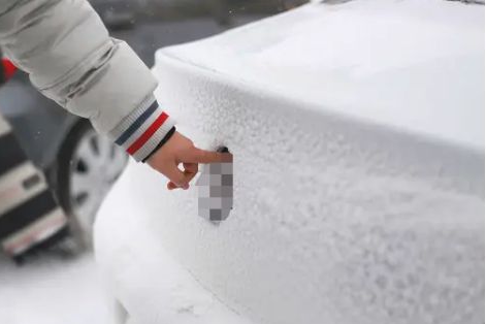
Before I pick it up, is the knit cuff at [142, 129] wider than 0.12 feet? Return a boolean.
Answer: True
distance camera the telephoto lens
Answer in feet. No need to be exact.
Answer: 5 feet, roughly.
